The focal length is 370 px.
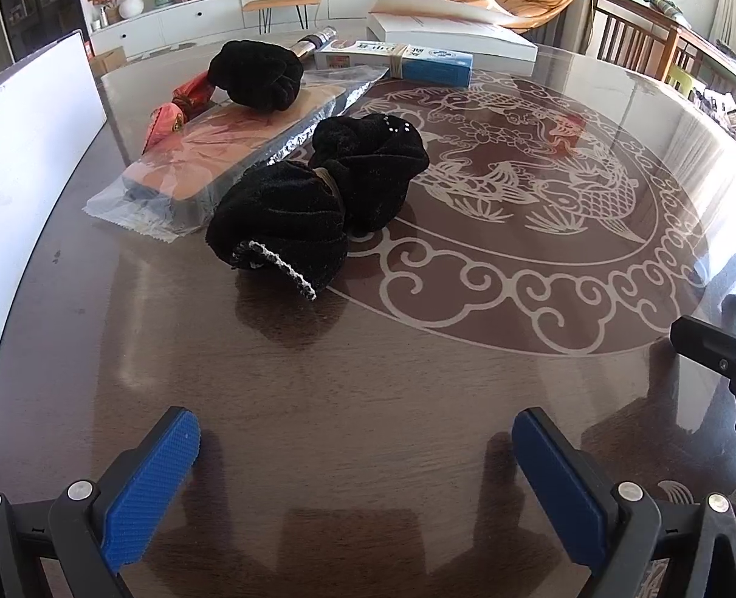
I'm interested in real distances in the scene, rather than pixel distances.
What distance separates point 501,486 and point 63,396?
174 millimetres

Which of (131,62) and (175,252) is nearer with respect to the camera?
(175,252)

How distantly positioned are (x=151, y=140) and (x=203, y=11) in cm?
274.5

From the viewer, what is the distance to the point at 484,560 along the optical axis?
92 mm

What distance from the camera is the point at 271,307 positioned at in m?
0.146

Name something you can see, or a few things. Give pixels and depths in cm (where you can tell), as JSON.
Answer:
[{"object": "dark round table", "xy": [423, 399], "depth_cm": 12.6}, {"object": "large flat white box", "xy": [448, 28], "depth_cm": 37.3}, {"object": "clear bag", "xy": [235, 144]}, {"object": "foil roll", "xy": [317, 39], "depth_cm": 32.3}]

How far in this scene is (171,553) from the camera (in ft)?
0.287

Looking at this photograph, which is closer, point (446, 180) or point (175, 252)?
point (175, 252)

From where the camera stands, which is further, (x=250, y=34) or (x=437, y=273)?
(x=250, y=34)

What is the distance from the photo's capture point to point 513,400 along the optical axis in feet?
0.412

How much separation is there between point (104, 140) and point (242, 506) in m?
0.313

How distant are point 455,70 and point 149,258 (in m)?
0.280

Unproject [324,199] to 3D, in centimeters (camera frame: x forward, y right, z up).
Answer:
(14.0, -1.7, 3.8)

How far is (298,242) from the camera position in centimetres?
12.9

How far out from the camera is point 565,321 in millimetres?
147

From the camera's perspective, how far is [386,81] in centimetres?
29.3

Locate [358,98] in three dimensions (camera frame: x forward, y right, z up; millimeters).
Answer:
(258, -6, 154)

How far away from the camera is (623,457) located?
11.0 cm
